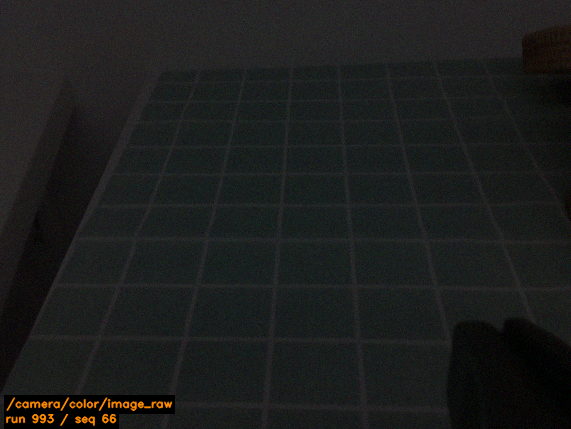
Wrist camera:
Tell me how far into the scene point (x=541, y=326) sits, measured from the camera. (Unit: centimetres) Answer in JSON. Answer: {"estimate_cm": 34.1}
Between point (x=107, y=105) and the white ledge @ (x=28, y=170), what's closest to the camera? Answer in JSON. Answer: {"estimate": "white ledge @ (x=28, y=170)"}
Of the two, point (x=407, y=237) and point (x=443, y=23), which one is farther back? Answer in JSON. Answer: {"estimate": "point (x=443, y=23)"}
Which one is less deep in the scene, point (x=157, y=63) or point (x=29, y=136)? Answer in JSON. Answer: {"estimate": "point (x=29, y=136)"}
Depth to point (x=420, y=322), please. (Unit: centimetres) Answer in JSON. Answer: {"estimate_cm": 34.6}
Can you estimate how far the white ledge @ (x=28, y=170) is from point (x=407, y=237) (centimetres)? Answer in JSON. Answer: {"estimate_cm": 34.8}
